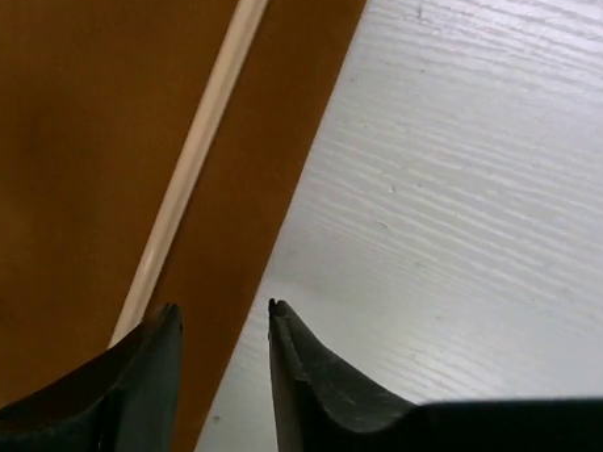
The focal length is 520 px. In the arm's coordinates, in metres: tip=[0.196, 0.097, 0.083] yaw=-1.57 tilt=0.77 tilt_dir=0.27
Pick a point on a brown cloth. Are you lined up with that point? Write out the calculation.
Brown cloth: at (107, 20)
Spot straight below the gripper: (267, 275)
Offset right in the picture ≈ -0.055 m
Offset up in the picture ≈ 0.096 m
Picture right, in the arm's axes = (cos(yaw), sin(yaw)) = (cos(-1.57), sin(-1.57)) = (0.001, -1.000)
Picture up, in the arm's axes = (-sin(yaw), cos(yaw)) = (1.000, 0.001)
Move = offset right × picture right + offset up × picture up = -0.055 × (0.001, -1.000) + 0.096 × (1.000, 0.001) = (0.096, 0.055) m
New position = tip + move = (0.196, 0.097) + (0.096, 0.055) = (0.292, 0.152) m
Distance to move = √(0.096² + 0.055²) = 0.111 m
Lined up (within 0.02 m)? 0.111 ≥ 0.02, so no
